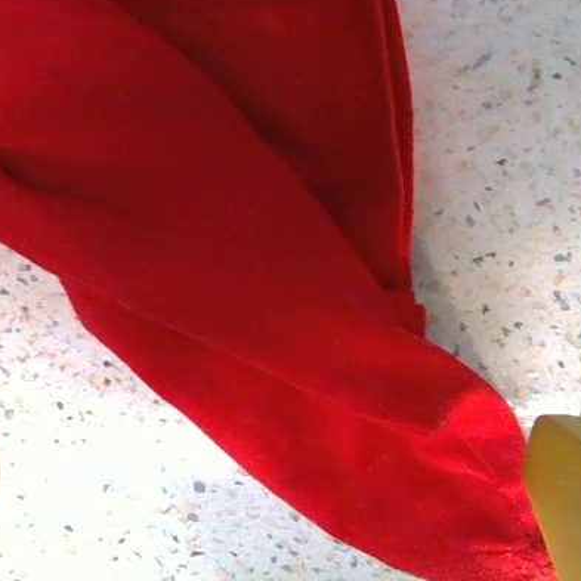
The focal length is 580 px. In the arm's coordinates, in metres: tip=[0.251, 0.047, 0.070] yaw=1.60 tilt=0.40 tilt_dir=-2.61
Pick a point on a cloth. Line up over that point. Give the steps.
Cloth: at (132, 77)
Spot straight below the gripper: (289, 373)
Error right in the image ~ -0.035 m
Error up in the image ~ 0.065 m
Image right, in the arm's axes = (cos(yaw), sin(yaw)) = (cos(1.60), sin(1.60)) = (-0.029, 1.000)
Image up, in the arm's axes = (-sin(yaw), cos(yaw)) = (-1.000, -0.029)
Move = error right * image right + error up * image up = -0.035 * (-0.029, 1.000) + 0.065 * (-1.000, -0.029) = (-0.064, -0.037) m
Target = tip + move = (0.251, 0.047) + (-0.064, -0.037) = (0.187, 0.010) m
Distance to move = sqrt((-0.064)**2 + (-0.037)**2) = 0.074 m
Lined up already (within 0.02 m)? 0.074 >= 0.02, so no
